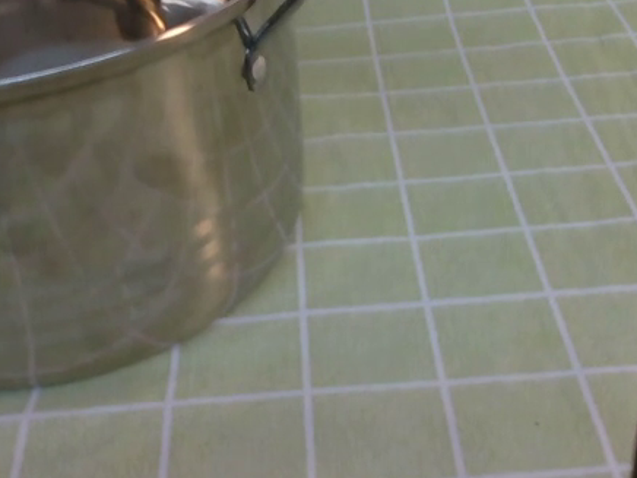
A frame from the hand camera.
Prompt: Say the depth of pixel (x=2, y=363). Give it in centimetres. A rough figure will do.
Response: ~32 cm

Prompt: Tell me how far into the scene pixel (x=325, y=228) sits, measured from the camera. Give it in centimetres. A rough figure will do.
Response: ~39 cm

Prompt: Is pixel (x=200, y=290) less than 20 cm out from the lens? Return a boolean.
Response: false

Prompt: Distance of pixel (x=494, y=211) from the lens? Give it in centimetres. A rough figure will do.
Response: ~40 cm

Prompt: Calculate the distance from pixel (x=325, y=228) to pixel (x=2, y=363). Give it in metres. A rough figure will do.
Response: ~0.14 m

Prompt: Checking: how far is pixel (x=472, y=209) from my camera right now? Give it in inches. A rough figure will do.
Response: ~16 in

